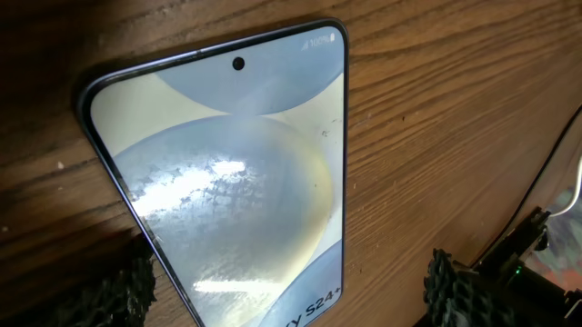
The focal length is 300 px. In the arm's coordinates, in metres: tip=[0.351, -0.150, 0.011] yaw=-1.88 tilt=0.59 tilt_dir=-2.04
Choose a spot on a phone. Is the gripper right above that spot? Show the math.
Phone: at (215, 123)
Where the gripper would land: (257, 228)
Error right in the picture ≈ -0.010 m
Error up in the picture ≈ 0.044 m
Picture right, in the arm's axes = (cos(yaw), sin(yaw)) = (cos(-1.88), sin(-1.88)) = (-0.304, -0.953)
Picture up, in the arm's axes = (-sin(yaw), cos(yaw)) = (0.953, -0.304)
Move = error right · picture right + error up · picture up = -0.010 · (-0.304, -0.953) + 0.044 · (0.953, -0.304) = (0.045, -0.004) m
New position = tip + move = (0.351, -0.150) + (0.045, -0.004) = (0.396, -0.154) m
Distance to move = √(0.045² + (-0.004)²) = 0.045 m
Lined up (within 0.02 m)? 0.045 ≥ 0.02, so no
